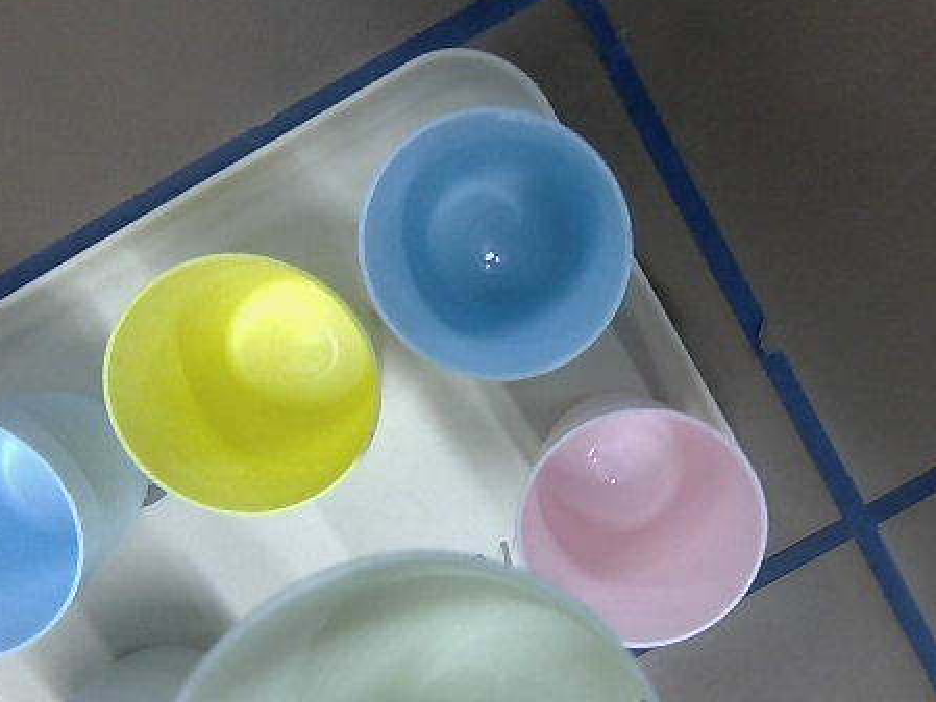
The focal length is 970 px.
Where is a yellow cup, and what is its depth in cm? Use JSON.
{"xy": [242, 384], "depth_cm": 34.9}
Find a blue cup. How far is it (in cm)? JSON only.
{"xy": [493, 240], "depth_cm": 35.0}
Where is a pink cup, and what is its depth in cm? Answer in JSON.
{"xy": [643, 523], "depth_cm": 36.3}
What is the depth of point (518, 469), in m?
0.37
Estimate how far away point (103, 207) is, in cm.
33.8
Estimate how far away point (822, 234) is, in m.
0.36
